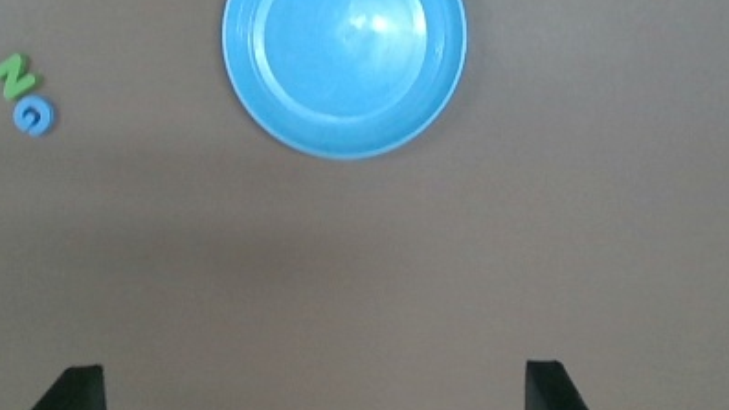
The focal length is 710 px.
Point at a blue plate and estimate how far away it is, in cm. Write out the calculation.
Location: (344, 15)
Edges: (223, 35), (465, 35)
Size in pixels = 465 - 223 = 242 px
Physical size ~ 19.8 cm
Depth = focal length * physical size / size in pixels = 710 * 19.8 / 242 = 58.1 cm
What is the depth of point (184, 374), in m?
0.617
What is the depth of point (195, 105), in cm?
60.4
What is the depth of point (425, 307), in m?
0.612
